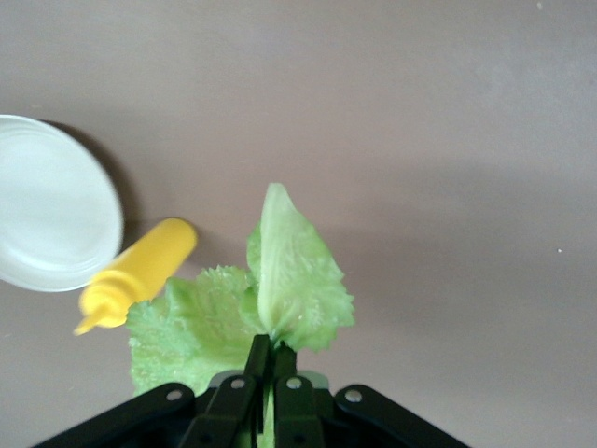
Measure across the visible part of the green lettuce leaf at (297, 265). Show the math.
Physical size ~ 3.5 cm
Opposite edges: (257, 290), (327, 248)
Size in the image = sqrt((327 - 257)**2 + (290 - 248)**2) = 82 px
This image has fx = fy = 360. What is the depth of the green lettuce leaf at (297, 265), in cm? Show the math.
Depth = focal length * physical size / size in the image = 360 * 3.5 / 82 = 15.4 cm
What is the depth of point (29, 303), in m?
0.442
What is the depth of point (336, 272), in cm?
15.5
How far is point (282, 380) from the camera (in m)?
0.118
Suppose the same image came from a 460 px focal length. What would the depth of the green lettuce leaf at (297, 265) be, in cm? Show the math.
Depth = focal length * physical size / size in the image = 460 * 3.5 / 82 = 19.6 cm
